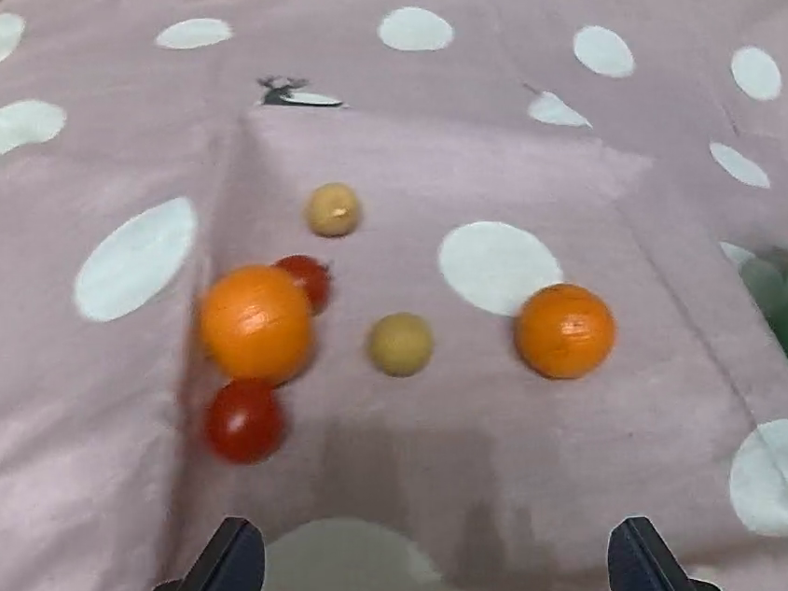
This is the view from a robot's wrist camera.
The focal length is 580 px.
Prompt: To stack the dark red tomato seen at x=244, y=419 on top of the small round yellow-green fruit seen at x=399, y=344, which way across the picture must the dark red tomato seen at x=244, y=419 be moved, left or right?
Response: right

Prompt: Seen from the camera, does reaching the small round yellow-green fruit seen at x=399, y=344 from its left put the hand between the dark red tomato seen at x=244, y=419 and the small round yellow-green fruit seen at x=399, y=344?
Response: yes

